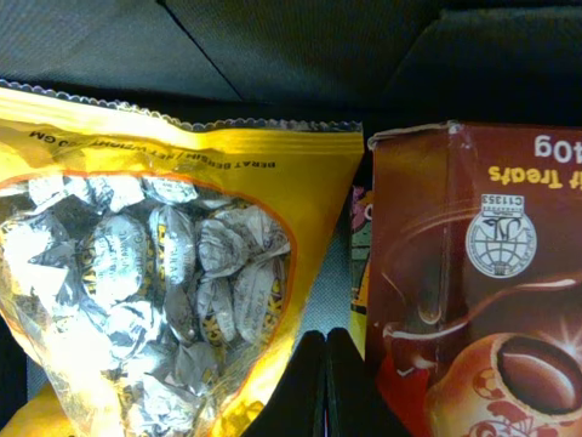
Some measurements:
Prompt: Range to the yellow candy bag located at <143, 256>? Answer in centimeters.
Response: 10.6 centimetres

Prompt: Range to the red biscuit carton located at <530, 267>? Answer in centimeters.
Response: 6.7 centimetres

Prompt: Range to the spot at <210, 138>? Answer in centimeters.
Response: 11.0 centimetres

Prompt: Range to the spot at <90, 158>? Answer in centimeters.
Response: 10.5 centimetres

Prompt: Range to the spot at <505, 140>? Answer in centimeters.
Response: 6.8 centimetres

